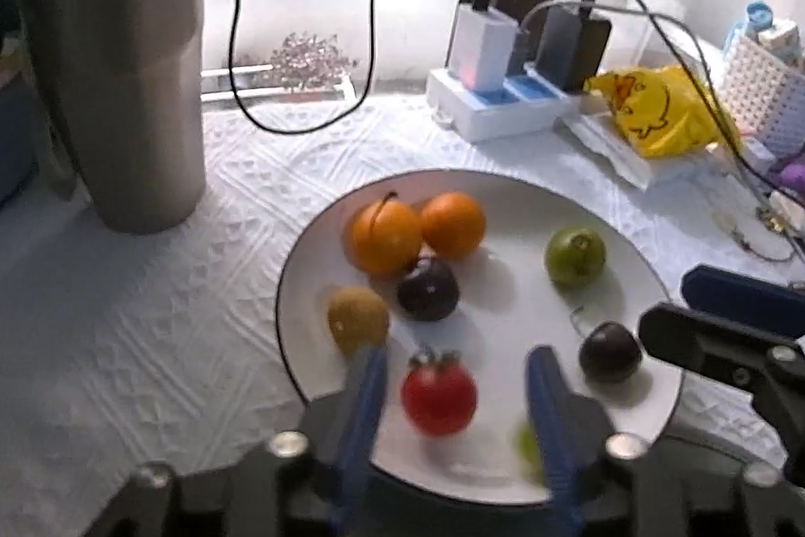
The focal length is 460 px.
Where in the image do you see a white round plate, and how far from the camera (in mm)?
(508, 203), 249 mm
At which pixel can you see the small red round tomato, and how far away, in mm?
(438, 401), 143 mm
